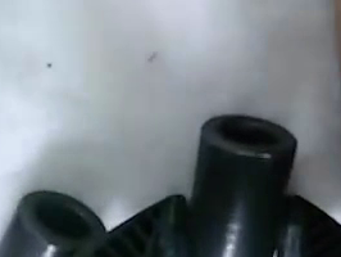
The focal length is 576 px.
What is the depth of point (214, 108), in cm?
12.3
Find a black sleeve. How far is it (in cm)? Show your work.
Position in the image: (235, 198)
Endpoints: (187, 205), (282, 221)
Apparent span = √((282 − 187)² + (221 − 205)²) = 96 px
True span ≈ 2.1 cm
Depth = focal length × true span ÷ apparent span = 576 × 2.1 ÷ 96 = 12.6 cm
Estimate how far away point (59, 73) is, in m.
0.116
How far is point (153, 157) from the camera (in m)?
0.126
